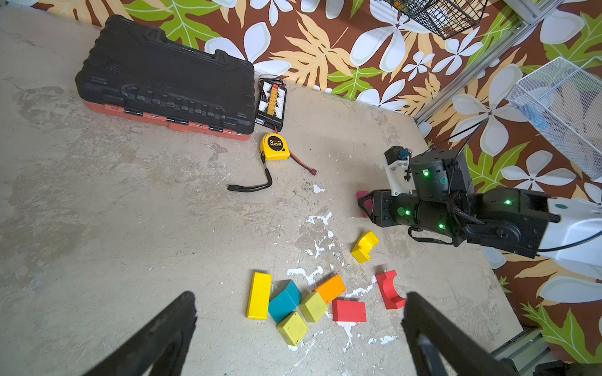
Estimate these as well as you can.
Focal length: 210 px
Is the yellow brick at (262, 279) farther from the gripper's fingertips than 20 inches, taking the shortest straight path?
Answer:
no
To line up with the gripper, should the teal block at (283, 304) travel right or left across the picture?
Answer:
right
Quick check: is the gripper on the right side of the orange block at (331, 289)?
Answer:
no
